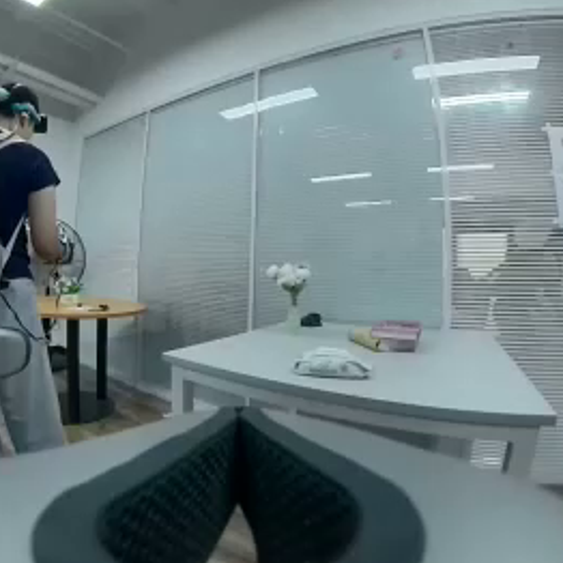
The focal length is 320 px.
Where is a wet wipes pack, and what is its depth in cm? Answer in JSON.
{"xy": [331, 368], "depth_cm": 77.6}
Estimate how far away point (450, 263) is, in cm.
140.0
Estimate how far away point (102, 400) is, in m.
2.18
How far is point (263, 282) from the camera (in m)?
1.98
